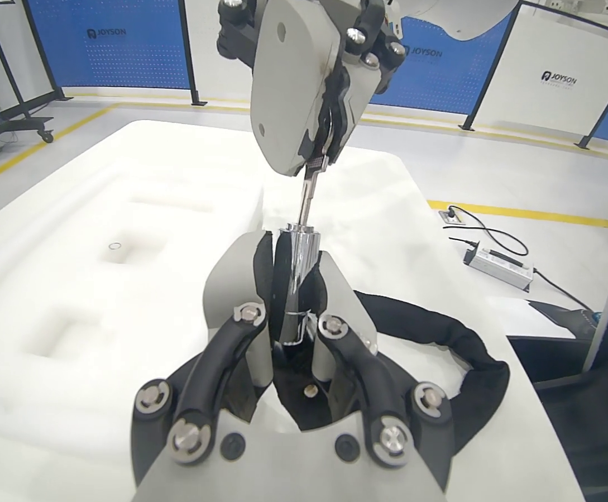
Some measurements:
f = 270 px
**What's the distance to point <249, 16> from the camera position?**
11.0 cm

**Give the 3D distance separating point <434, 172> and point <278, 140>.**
230.1 cm

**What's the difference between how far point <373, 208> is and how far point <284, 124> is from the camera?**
31.9 cm

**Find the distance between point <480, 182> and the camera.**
205.8 cm

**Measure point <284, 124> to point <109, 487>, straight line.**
21.6 cm

